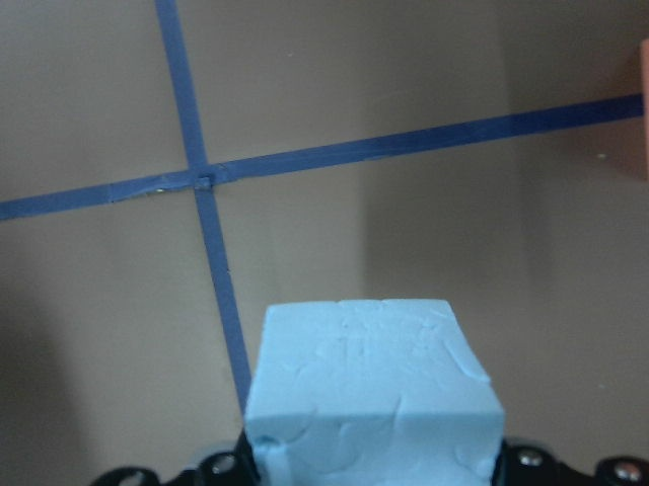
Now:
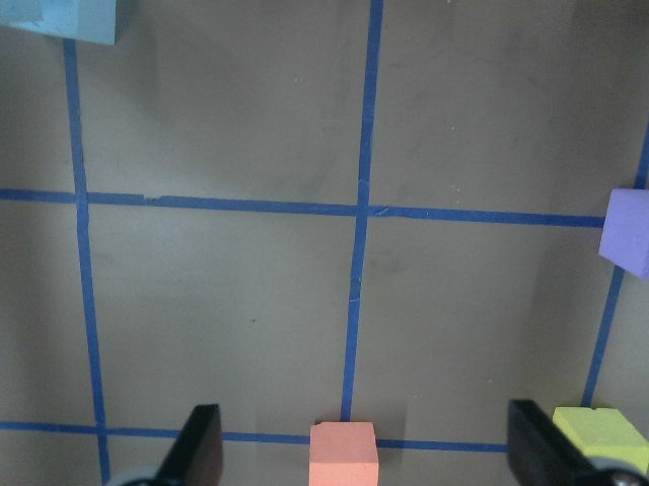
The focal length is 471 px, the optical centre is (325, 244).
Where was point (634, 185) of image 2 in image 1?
out of view
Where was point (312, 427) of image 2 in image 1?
out of view
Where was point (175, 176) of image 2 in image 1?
out of view
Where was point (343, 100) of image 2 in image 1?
out of view
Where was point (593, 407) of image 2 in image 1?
out of view
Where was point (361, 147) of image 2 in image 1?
out of view
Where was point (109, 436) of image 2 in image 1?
out of view
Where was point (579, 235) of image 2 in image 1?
out of view
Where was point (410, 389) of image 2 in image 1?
out of view
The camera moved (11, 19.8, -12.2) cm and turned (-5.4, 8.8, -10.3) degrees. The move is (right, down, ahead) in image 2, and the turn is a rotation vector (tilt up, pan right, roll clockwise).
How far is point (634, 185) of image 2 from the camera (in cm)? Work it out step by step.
Match in image 1: out of view, so can't triangulate
Estimated depth ≈ 39.9 cm
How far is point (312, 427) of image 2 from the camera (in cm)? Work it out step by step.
Match in image 1: out of view, so can't triangulate
Estimated depth ≈ 45.1 cm
